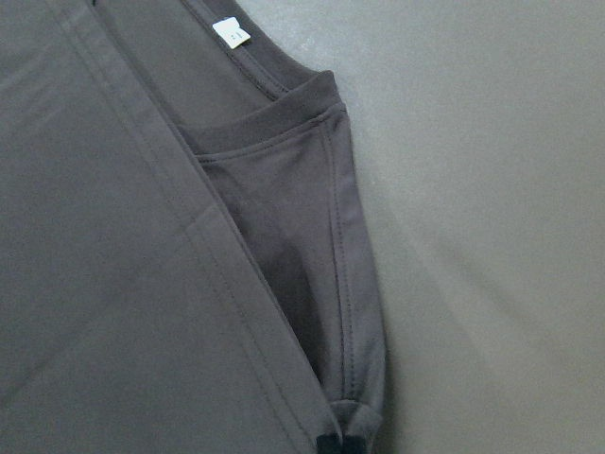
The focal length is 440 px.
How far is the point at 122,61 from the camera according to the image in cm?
24.4

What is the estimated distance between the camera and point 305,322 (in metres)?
0.192

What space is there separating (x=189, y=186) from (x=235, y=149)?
0.030 m

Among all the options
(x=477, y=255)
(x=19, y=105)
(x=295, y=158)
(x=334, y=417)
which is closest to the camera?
(x=334, y=417)

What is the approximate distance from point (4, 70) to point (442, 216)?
26.4 cm

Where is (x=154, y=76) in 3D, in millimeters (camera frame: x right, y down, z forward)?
(-82, -83, 241)

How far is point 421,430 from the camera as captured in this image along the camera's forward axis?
0.594 ft

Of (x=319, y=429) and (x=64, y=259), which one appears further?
(x=64, y=259)

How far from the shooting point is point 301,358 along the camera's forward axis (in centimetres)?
18.0

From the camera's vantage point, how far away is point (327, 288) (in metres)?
0.195

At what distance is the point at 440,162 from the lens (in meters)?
0.204

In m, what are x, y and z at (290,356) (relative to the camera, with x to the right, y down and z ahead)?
(-0.005, 0.054, 0.182)

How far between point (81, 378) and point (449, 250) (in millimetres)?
182

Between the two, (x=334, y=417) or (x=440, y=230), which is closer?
(x=334, y=417)

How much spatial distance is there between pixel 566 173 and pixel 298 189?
0.396 feet

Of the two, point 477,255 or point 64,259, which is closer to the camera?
point 477,255

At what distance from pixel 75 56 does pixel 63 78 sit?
0.56 inches

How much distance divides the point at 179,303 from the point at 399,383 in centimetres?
10.7

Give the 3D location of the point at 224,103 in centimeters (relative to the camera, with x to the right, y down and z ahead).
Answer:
(-4.2, -6.4, 22.9)

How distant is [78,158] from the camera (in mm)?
236

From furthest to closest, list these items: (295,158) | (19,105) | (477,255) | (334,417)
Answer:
(19,105) > (295,158) > (477,255) > (334,417)

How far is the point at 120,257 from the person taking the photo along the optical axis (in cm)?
21.9

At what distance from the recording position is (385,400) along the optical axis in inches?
7.32
